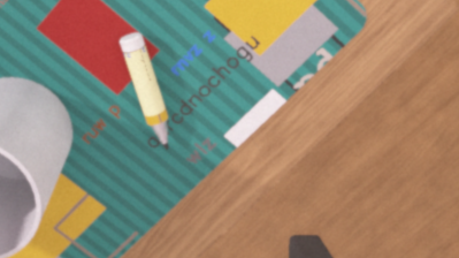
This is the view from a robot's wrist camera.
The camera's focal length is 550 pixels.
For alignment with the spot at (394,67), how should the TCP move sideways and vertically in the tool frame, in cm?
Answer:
18.7 centimetres to the right, then 0.9 centimetres up.
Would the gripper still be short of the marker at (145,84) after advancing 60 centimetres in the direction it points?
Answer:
No.
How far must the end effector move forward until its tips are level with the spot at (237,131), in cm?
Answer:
26.4 centimetres.
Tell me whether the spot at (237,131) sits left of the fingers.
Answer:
No.
